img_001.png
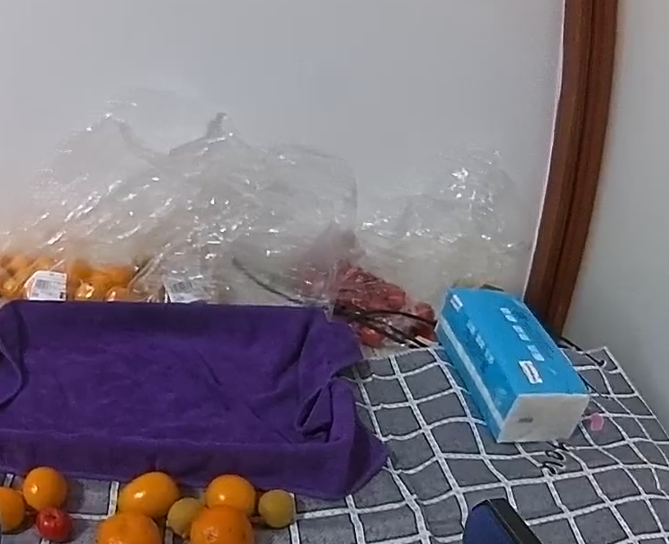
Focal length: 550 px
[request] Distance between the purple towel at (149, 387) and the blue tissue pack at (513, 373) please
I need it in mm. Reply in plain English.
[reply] About 311 millimetres.
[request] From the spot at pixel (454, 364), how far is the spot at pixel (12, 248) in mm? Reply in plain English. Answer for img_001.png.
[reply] roughly 501 millimetres
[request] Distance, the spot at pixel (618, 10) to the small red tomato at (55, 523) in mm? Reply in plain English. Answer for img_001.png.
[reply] roughly 798 millimetres
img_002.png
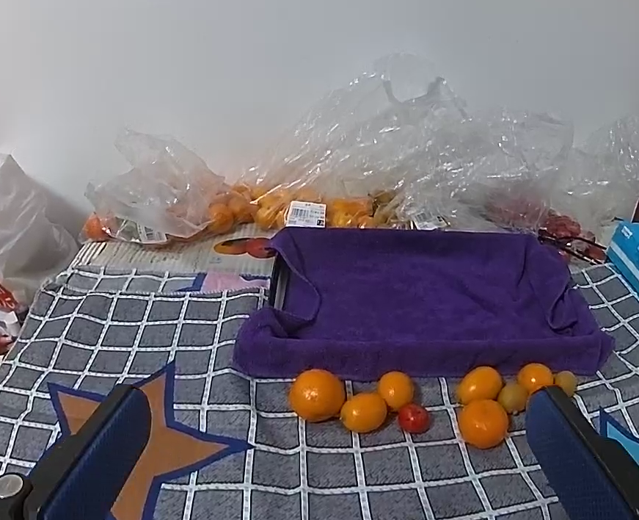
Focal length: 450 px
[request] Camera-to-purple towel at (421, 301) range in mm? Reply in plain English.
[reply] About 483 millimetres from the camera.
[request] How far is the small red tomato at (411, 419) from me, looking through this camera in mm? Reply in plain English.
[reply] That's 335 millimetres.
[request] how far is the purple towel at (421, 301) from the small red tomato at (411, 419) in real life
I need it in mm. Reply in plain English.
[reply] About 173 millimetres, straight-line.
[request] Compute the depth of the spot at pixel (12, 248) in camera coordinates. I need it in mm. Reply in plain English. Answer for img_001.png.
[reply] 564 millimetres.
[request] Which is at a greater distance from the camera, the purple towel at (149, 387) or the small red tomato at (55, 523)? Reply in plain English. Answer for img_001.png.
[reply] Farther: the purple towel
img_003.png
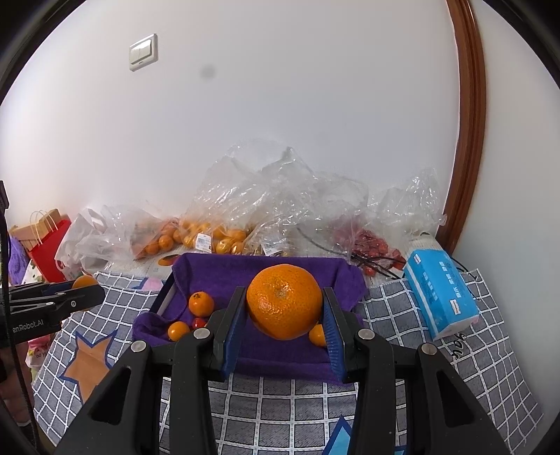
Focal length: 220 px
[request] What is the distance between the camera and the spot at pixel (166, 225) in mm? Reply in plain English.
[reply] The spot at pixel (166, 225) sits about 501 millimetres away.
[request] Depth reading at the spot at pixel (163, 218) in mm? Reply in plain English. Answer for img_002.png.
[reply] 528 millimetres.
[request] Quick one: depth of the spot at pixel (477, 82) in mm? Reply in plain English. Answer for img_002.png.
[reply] Depth: 609 millimetres.
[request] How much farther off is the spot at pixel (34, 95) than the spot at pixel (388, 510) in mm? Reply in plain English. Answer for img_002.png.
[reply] 309 millimetres farther.
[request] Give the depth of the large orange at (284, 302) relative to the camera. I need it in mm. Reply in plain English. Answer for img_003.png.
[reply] Maybe 98 millimetres.
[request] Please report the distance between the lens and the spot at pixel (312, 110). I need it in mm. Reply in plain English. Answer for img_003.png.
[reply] Depth: 391 millimetres.
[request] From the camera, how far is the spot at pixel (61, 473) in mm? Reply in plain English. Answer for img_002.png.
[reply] It's roughly 68 millimetres from the lens.
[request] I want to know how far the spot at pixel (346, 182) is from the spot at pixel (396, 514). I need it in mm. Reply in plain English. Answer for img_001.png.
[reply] Roughly 293 millimetres in a straight line.
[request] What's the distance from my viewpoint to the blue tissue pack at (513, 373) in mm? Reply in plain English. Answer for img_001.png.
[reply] Depth: 434 millimetres.
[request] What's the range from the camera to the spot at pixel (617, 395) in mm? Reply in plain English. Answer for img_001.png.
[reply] Depth: 540 millimetres.
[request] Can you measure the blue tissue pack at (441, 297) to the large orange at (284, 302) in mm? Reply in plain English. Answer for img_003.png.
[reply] My estimate is 288 millimetres.
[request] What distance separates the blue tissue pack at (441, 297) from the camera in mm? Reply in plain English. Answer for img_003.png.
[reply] Looks like 253 millimetres.
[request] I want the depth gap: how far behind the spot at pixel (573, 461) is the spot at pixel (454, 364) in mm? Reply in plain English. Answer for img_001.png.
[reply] 98 millimetres.
